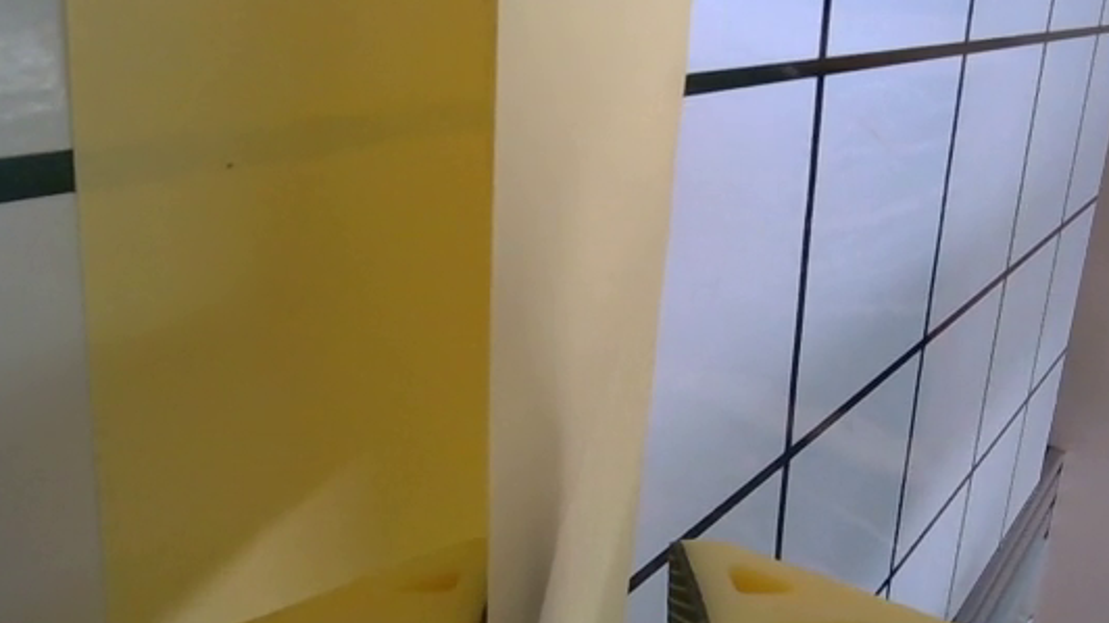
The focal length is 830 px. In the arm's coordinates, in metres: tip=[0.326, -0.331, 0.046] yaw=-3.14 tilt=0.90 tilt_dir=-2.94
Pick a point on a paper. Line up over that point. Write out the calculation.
Paper: pixel (549, 188)
Going straight down, the gripper lands at: (400, 472)
Offset right in the picture: about 0.011 m
Offset up in the picture: about 0.041 m
Picture right, in the arm's axes = (cos(yaw), sin(yaw)) = (cos(-3.14), sin(-3.14)) = (-1.000, -0.002)
Picture up, in the arm's axes = (-sin(yaw), cos(yaw)) = (0.002, -1.000)
Move = offset right * picture right + offset up * picture up = 0.011 * (-1.000, -0.002) + 0.041 * (0.002, -1.000) = (-0.011, -0.041) m
Goal = tip + move = (0.326, -0.331) + (-0.011, -0.041) = (0.315, -0.372) m
Distance to move = sqrt((-0.011)^2 + (-0.041)^2) = 0.042 m
Lined up already (within 0.02 m)? 0.042 >= 0.02, so no
